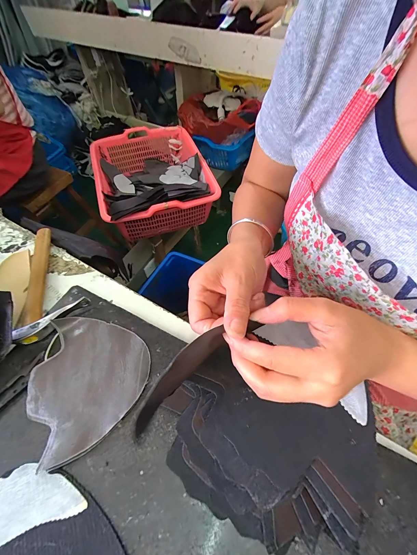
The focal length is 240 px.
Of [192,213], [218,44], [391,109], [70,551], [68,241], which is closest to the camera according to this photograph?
[391,109]

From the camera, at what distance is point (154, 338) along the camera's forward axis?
339 millimetres

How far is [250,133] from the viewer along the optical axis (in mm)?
1314

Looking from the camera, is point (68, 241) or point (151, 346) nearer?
point (151, 346)

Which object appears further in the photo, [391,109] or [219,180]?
[219,180]

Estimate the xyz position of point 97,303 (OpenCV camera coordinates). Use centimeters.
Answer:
(-17.0, 4.0, 37.1)

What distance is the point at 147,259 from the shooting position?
1040 mm

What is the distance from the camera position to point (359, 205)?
0.693 ft

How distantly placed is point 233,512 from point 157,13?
72.45 inches

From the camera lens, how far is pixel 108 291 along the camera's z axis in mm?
398

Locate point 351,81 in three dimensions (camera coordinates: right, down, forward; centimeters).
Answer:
(11.1, -15.2, 18.8)

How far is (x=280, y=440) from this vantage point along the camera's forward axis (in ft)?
0.73

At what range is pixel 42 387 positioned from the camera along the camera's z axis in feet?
0.99

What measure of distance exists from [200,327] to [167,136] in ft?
3.66

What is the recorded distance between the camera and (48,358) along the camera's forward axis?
0.32m

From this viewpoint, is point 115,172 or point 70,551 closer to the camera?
point 70,551

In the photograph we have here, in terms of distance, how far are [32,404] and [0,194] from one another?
787mm

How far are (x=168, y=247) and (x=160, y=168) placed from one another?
337 millimetres

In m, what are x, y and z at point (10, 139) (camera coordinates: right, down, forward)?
(-0.633, -0.443, 0.775)

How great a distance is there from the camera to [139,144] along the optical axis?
1.04 m

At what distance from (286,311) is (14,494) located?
12.97 inches

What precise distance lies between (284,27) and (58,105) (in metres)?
1.44

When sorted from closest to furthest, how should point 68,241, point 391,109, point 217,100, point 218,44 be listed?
1. point 391,109
2. point 68,241
3. point 218,44
4. point 217,100
